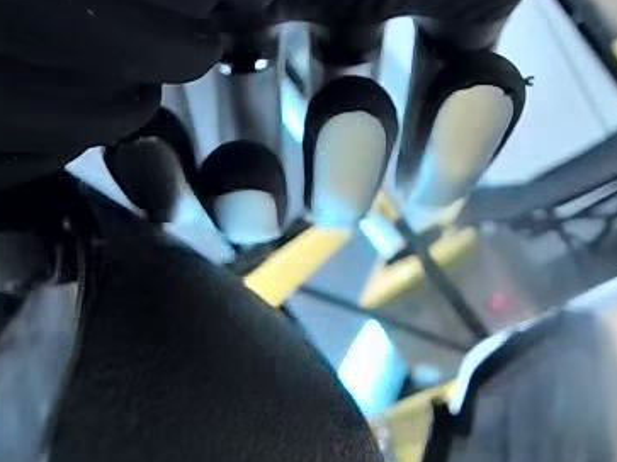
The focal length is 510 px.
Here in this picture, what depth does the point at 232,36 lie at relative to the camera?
0.10 m

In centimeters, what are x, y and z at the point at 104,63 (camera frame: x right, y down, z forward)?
(-2.4, -2.0, 5.9)

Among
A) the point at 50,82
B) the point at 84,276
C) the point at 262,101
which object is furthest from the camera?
the point at 262,101

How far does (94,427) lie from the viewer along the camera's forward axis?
2.74 inches

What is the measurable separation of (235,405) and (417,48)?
0.07 metres

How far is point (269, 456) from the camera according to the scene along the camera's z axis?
0.276 ft

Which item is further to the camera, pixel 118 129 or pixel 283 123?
pixel 283 123

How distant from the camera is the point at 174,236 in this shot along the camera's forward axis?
9.7 centimetres

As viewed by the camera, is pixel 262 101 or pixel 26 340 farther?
pixel 262 101

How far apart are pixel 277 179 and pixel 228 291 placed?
2.8cm

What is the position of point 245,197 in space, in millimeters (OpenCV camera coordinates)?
(-13, -7, 105)

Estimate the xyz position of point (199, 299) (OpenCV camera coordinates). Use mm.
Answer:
(-19, 12, 88)

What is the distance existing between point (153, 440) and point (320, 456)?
3.3 centimetres

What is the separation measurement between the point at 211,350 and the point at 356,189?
4.9cm

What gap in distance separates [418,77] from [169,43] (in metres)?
0.06

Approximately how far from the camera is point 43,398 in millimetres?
71

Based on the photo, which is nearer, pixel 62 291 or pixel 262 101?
pixel 62 291

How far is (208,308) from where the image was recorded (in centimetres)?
8.8

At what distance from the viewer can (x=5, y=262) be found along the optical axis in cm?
8.5

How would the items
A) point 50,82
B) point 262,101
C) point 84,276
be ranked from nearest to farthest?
point 50,82
point 84,276
point 262,101

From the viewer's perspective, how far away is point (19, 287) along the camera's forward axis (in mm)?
88

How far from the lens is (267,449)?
0.08m

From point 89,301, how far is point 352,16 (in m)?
0.06
